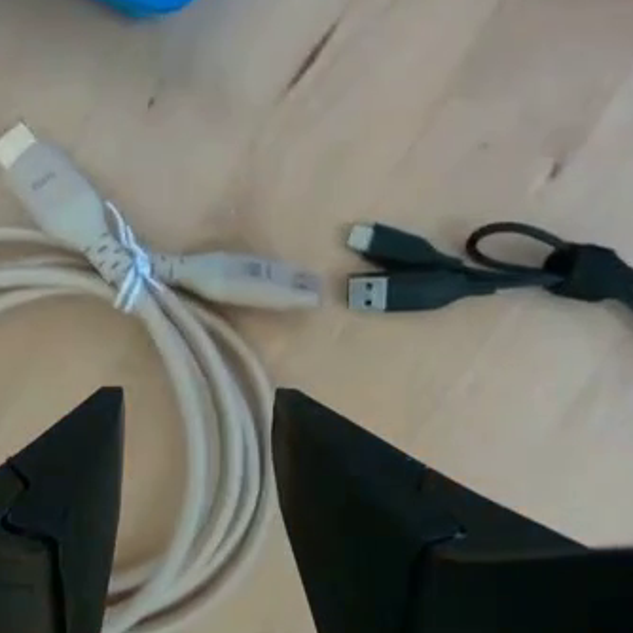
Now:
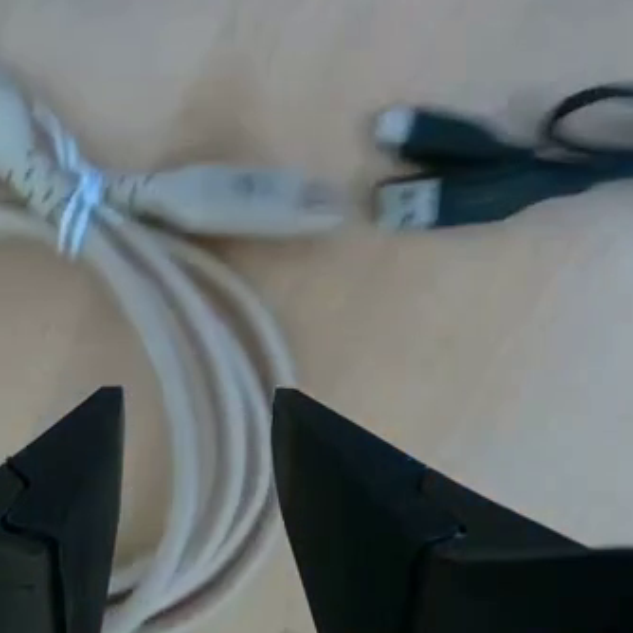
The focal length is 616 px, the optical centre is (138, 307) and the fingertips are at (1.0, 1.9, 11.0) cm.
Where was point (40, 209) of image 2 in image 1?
[107, 275]
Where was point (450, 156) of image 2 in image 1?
[398, 260]
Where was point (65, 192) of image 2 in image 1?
[127, 264]
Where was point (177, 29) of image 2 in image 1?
[210, 152]
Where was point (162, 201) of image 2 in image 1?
[191, 277]
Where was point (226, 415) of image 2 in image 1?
[229, 439]
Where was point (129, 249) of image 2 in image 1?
[167, 310]
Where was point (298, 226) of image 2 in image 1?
[290, 302]
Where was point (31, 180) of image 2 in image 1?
[103, 254]
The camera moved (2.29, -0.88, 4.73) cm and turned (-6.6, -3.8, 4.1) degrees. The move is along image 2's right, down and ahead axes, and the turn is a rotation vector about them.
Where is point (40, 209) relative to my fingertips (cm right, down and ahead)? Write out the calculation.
Same point in image 1: (107, 275)
Lens distortion: small
With the camera's turn undone = (107, 275) rotated by (6.6, 3.8, -4.1) degrees = (143, 204)
Disparity in x = 143 - 40 = 103 px
Pixels from centre = 143 - 138 = 5 px
Depth = (focal length * move right - pixels from centre * move ahead) / disparity = (616 * 2.29 - 5 * 4.73) / 103 = (1410.64 - 23.65) / 103 = 1386.99 / 103 = 13.5 cm
Right of the camera = (x - centre x) * depth / focal length = (40 - 138) * 13.5 / 616 = -2.1 cm
Down from the camera = (y - centre y) * depth / focal length = (209 - 307) * 13.5 / 616 = -2.1 cm
From the fingertips = (right, down, depth) - fingertips = (-2.1, -2.1, 13.5) - (1.0, 1.9, 11.0) = (-3.1, -4.0, 2.5) cm
Would closing now pinch that exact spot? no
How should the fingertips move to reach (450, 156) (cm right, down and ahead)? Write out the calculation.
Same point in image 1: (398, 260)
Lens distortion: small
With the camera's turn undone = (398, 260) rotated by (6.6, 3.8, -4.1) degrees = (446, 164)
Disparity in y = 164 - 156 = 8 px, too small to triangulate
Depth: about 14.2 cm
Right of the camera = (x - centre x) * depth / focal length = (450 - 138) * 14.2 / 616 = 7.2 cm
Down from the camera = (y - centre y) * depth / focal length = (156 - 307) * 14.2 / 616 = -3.5 cm
From the fingertips = (right, down, depth) - fingertips = (7.2, -3.5, 14.2) - (1.0, 1.9, 11.0) = (6.2, -5.4, 3.2) cm
Would closing now pinch that exact spot? no
